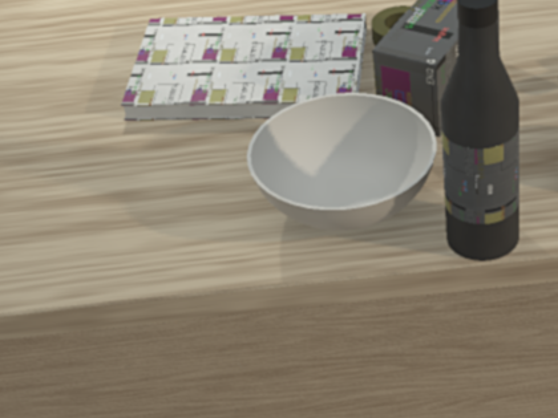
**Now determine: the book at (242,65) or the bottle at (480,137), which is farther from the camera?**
the book

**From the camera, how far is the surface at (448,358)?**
215 centimetres

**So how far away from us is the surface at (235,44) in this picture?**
140 centimetres

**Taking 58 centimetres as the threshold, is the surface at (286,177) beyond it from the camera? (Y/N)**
Y

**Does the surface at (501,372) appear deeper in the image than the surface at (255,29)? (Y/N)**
Y

